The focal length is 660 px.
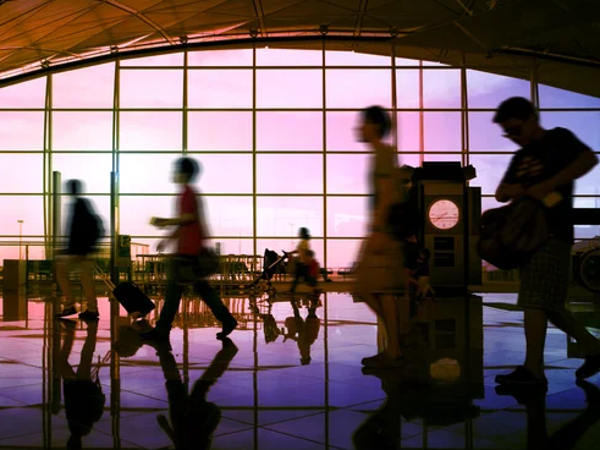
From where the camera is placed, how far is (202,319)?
819 cm

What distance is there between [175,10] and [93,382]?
19.6m

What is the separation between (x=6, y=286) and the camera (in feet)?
54.0

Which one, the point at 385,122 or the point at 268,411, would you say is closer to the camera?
the point at 268,411

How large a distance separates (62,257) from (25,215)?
17512 mm

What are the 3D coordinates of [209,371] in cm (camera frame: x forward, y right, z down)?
(412, -57, 92)

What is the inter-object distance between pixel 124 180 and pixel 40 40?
5.48m

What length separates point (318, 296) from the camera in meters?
14.1

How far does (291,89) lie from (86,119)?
305 inches

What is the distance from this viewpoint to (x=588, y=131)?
25.6 meters

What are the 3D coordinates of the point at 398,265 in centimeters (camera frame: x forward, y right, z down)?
(428, 64, 27)

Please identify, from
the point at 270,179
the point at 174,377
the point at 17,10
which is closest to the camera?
the point at 174,377

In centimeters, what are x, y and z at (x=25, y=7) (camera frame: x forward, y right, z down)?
(1795, -763, -602)

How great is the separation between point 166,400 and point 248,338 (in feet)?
9.80

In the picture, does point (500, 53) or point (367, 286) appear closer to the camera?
point (367, 286)

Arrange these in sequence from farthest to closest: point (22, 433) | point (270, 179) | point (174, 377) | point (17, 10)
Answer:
point (270, 179) → point (17, 10) → point (174, 377) → point (22, 433)

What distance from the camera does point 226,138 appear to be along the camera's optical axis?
23.8 metres

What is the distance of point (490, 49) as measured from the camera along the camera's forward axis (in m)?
15.2

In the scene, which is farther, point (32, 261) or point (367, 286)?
point (32, 261)

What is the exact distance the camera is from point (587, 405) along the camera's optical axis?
10.3ft

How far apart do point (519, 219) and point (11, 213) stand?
2368 centimetres

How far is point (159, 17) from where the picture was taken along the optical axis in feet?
71.9

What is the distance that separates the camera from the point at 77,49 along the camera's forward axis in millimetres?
24137
